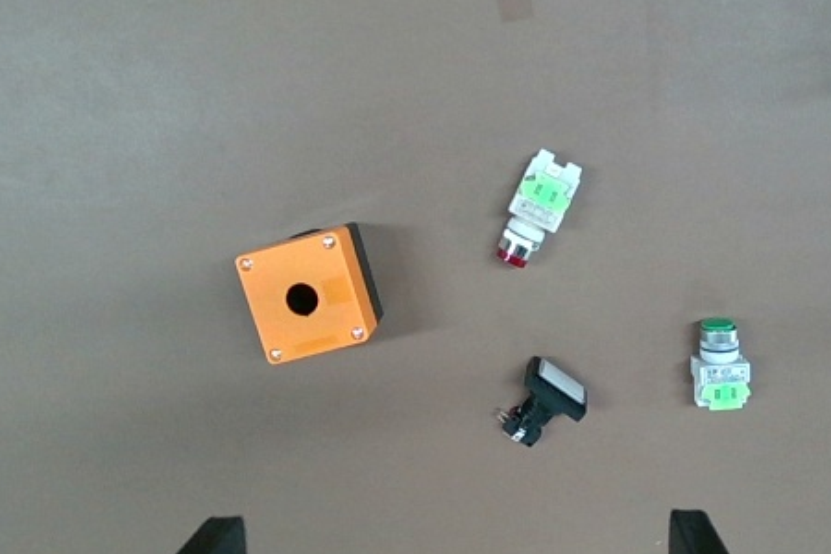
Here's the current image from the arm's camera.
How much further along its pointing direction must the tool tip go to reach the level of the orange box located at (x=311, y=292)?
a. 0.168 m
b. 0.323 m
b. 0.323 m
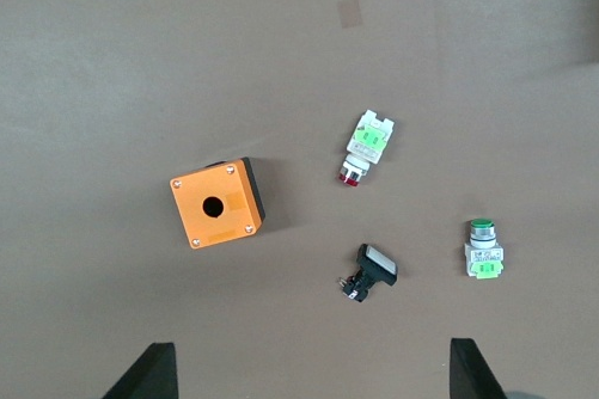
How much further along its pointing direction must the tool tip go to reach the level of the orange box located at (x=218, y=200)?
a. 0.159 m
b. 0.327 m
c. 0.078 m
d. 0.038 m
b. 0.327 m
